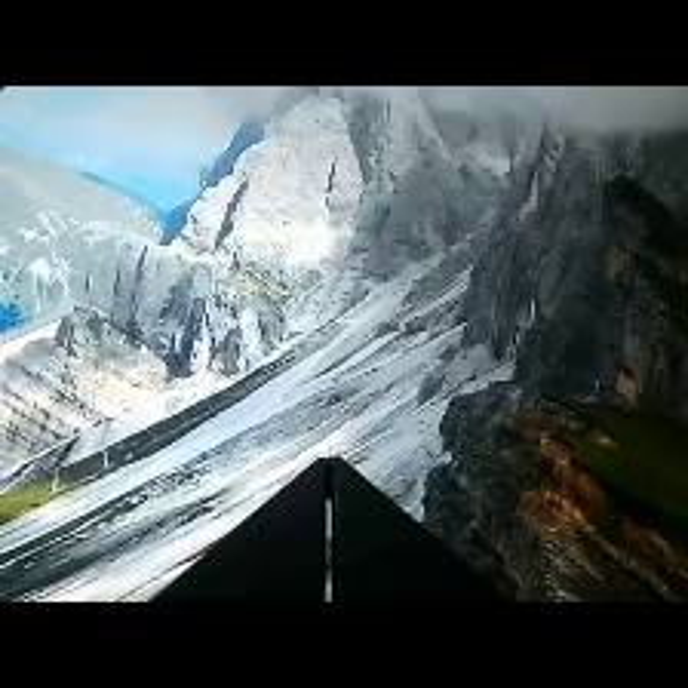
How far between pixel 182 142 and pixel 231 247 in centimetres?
7.6

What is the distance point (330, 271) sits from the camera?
1.613 feet

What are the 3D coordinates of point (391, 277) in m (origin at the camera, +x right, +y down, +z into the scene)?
(0.048, -0.054, 0.503)

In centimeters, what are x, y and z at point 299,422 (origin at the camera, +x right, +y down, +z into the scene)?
(-1.4, 4.2, 47.2)

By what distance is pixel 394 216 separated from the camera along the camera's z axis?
0.509 metres

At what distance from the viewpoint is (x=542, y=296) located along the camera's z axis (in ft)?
1.731

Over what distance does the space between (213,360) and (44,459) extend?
0.383 ft

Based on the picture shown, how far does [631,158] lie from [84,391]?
41.8cm

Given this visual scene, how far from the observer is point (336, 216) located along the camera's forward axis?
1.632 feet

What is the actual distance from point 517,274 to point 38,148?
13.05 inches

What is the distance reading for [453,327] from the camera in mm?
510

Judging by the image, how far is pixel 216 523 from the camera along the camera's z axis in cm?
45.3

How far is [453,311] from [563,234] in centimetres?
10.5

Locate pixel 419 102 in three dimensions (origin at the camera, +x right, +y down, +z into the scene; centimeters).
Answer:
(7.0, -18.1, 52.4)

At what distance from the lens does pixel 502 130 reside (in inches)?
21.20

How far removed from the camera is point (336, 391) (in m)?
0.482

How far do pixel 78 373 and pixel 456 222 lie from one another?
0.899ft

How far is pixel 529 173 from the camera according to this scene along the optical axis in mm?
539
